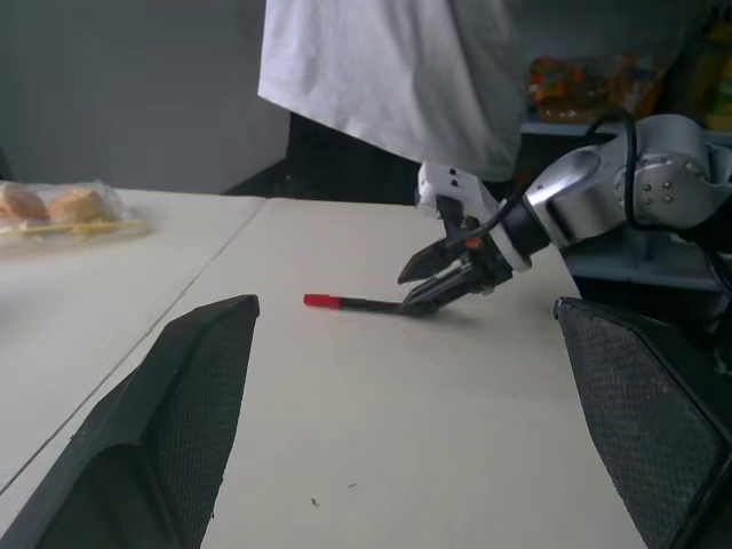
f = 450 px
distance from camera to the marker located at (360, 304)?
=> 41.1 centimeters from the camera.
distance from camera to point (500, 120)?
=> 76.1 centimeters from the camera.
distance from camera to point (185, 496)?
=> 6.7 centimeters from the camera.
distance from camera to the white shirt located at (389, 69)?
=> 69.9 centimeters from the camera.
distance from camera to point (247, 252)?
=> 51.7 centimeters from the camera.
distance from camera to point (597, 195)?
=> 31.7 centimeters from the camera.
